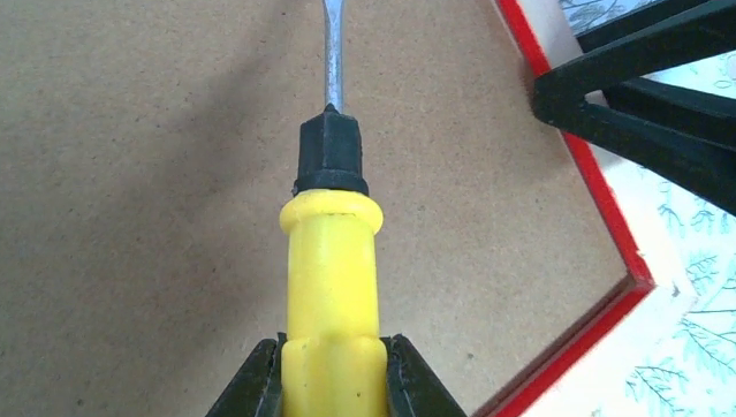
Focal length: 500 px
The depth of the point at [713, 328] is 8 in.
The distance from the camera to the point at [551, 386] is 7 in.
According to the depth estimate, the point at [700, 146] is 6 in from the camera.
